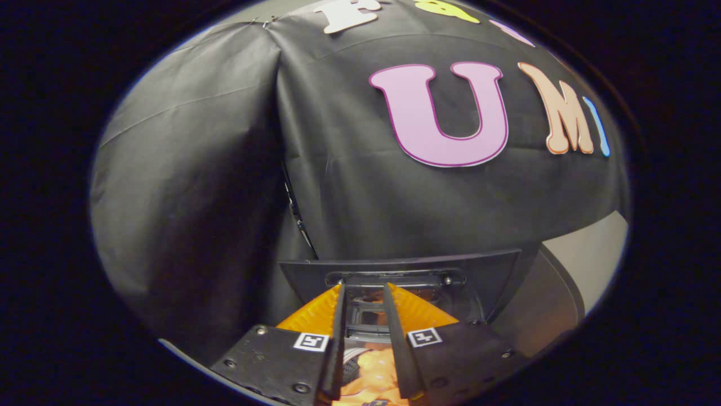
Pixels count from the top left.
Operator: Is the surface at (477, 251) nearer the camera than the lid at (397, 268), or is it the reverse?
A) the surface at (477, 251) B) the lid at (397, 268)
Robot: B
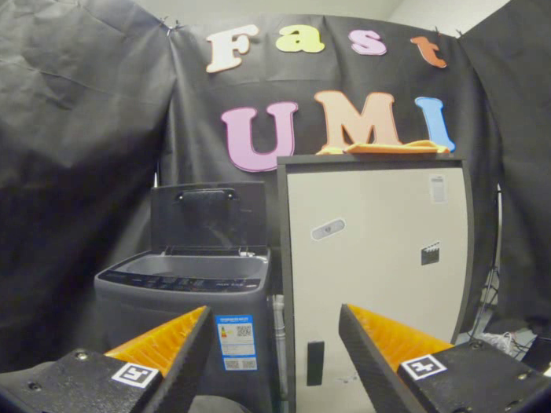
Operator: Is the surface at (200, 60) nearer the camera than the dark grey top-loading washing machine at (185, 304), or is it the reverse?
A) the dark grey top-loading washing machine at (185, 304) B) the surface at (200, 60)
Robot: A
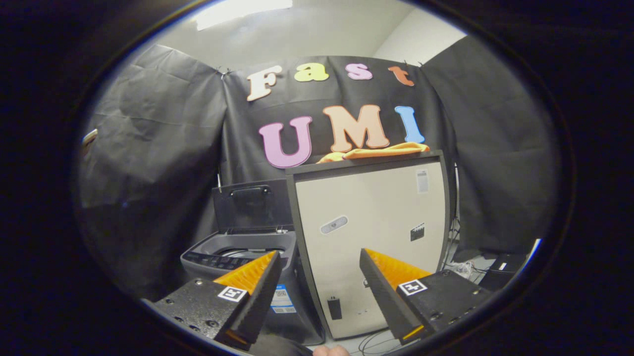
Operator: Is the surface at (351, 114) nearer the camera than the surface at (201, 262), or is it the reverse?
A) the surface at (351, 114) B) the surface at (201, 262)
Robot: B
